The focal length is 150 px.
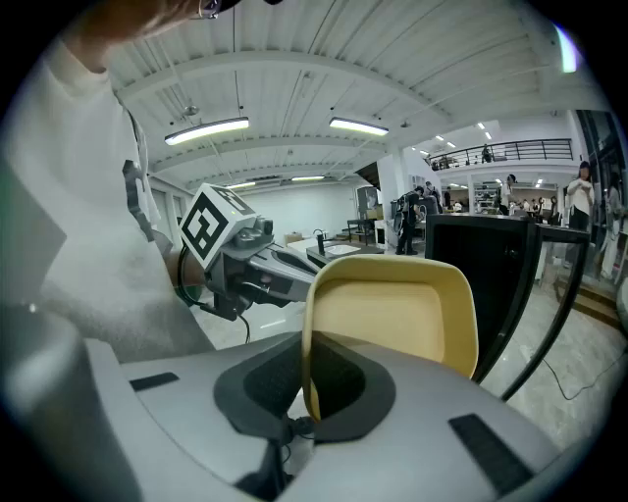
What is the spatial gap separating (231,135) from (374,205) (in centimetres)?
455.3

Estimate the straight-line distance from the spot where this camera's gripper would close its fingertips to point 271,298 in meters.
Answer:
0.088

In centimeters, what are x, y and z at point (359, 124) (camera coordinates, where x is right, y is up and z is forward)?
(82.6, 223.0, 197.2)

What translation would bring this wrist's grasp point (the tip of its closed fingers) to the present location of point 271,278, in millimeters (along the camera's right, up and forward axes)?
(-37, 27, 52)

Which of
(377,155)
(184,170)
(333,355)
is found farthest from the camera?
(377,155)

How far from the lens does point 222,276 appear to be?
0.145 metres

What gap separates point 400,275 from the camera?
0.131 metres

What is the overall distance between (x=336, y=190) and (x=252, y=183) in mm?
2841

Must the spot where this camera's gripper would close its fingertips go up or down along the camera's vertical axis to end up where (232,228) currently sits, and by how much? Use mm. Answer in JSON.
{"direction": "up", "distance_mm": 78}

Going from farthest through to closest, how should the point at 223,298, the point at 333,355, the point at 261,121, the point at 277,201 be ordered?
the point at 277,201 → the point at 261,121 → the point at 223,298 → the point at 333,355

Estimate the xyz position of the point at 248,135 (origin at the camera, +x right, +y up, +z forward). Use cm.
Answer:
(-122.3, 234.6, 232.7)

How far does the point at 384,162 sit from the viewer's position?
3.701 meters

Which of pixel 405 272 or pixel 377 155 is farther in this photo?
pixel 377 155

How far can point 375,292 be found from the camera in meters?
0.134

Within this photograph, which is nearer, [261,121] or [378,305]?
[378,305]

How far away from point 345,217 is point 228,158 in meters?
4.033

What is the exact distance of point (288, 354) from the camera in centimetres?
8.3

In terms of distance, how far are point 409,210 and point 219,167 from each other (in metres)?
4.768

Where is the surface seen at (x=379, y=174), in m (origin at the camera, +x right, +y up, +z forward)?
(1.990, 2.365, 3.795)

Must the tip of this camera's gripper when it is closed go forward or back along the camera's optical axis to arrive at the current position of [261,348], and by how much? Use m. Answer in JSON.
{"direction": "back", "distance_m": 0.032}

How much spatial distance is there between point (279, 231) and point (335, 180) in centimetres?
263.8

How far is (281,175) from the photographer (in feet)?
14.795

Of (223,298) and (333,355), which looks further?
(223,298)

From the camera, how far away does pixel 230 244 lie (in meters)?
0.149

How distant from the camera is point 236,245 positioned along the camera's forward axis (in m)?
0.153

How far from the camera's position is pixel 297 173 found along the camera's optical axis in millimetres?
4376

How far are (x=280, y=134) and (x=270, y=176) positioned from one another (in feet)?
6.727
